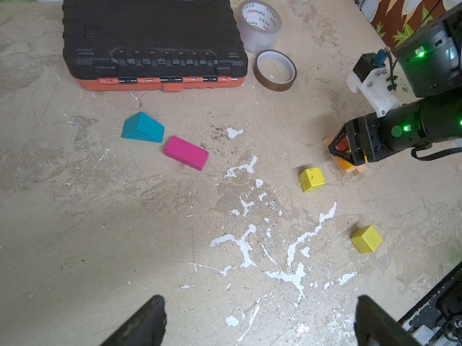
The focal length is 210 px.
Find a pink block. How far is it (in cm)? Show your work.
Pixel: (184, 152)
Edges: (167, 144), (206, 162)
Apparent size = √((206 - 167)² + (162 - 144)²) = 43 px
Physical size ≈ 6.3 cm
Distance = focal length · physical size / apparent size = 210 · 6.3 / 43 = 30.8 cm
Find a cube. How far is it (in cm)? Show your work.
Pixel: (366, 239)
Edges: (356, 247), (377, 232)
Apparent size = √((377 - 356)² + (247 - 232)²) = 26 px
Physical size ≈ 4.1 cm
Distance = focal length · physical size / apparent size = 210 · 4.1 / 26 = 33.1 cm
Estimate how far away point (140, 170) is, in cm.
31.7
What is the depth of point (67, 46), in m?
0.29
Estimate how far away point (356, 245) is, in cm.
36.2
